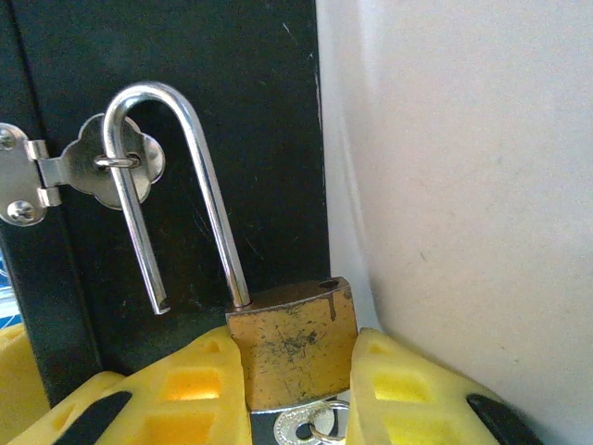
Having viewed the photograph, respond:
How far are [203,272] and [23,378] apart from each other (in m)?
0.073

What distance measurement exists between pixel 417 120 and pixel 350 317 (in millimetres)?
45

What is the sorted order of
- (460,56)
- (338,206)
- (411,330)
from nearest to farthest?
(460,56)
(411,330)
(338,206)

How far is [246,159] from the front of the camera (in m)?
0.099

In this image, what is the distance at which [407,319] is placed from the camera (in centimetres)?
8.8

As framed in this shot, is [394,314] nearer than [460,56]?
No

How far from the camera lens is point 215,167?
9.7 cm

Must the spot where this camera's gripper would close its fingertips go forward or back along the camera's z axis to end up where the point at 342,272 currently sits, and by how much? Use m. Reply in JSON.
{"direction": "forward", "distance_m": 0.019}

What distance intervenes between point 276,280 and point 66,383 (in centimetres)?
6.4

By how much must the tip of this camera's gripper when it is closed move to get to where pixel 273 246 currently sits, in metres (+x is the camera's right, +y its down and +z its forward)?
(-0.007, -0.027, 0.013)

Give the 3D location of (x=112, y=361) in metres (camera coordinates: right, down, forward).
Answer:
(-0.050, 0.039, 0.100)

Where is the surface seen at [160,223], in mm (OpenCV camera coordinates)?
(-35, 1, 95)

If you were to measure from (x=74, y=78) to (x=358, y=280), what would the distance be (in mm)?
90

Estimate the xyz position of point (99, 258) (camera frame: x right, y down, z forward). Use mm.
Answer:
(-51, 10, 94)

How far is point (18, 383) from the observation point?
11.4 centimetres

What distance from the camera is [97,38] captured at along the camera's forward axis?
0.084 metres

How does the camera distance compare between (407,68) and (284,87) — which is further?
(284,87)

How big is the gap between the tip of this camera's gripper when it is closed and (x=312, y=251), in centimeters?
3.1

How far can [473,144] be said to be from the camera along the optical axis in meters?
0.061

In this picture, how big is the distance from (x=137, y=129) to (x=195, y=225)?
0.091ft

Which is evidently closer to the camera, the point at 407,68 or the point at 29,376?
the point at 407,68

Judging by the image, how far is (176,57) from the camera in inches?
3.51

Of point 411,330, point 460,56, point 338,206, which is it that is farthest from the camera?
point 338,206

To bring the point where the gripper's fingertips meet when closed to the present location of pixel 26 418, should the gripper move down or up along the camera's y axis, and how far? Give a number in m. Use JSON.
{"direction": "down", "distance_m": 0.028}

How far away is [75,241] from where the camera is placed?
0.093m

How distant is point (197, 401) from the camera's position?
2.44 inches
